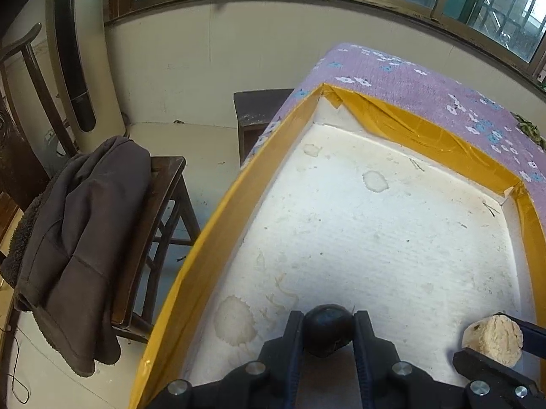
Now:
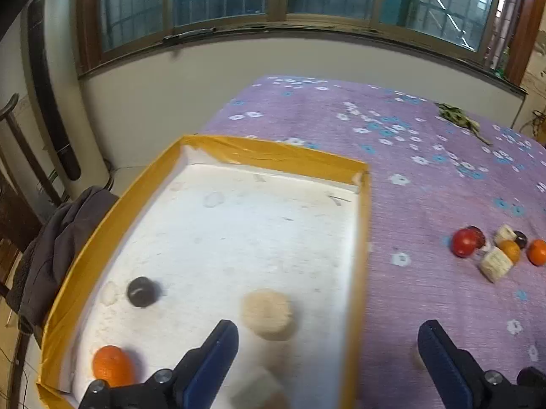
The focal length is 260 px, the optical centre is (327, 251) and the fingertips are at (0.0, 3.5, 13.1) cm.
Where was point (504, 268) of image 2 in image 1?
out of view
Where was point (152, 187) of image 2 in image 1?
[287, 144]
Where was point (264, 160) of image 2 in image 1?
[423, 146]
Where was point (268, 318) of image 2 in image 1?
[509, 351]
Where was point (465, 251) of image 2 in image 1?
out of view
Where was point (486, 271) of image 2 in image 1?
out of view
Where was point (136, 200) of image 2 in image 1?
[272, 160]
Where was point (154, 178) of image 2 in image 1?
[291, 132]
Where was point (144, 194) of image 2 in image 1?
[280, 153]
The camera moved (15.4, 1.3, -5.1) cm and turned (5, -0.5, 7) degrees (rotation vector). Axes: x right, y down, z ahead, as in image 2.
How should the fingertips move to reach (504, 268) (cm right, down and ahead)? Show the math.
Same point in image 1: out of view, so can't triangulate
Estimated depth ≈ 21.7 cm
Right of the camera ≈ 17.8 cm
Down from the camera ≈ 1.7 cm
Offset = (right, down, depth) - fingertips = (17.8, 1.7, 21.7) - (0.0, 3.5, 13.1) = (17.8, -1.8, 8.6) cm
Would the fingertips close on that exact spot? no
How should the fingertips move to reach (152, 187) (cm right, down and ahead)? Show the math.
Same point in image 1: (287, 144)
Lens distortion: too large to triangulate
Estimated depth ≈ 22.8 cm
Right of the camera ≈ -18.8 cm
Down from the camera ≈ -7.0 cm
Offset = (right, down, depth) - fingertips = (-18.8, -7.0, 22.8) - (0.0, 3.5, 13.1) = (-18.8, -10.5, 9.7) cm
Would the fingertips close on that exact spot? no
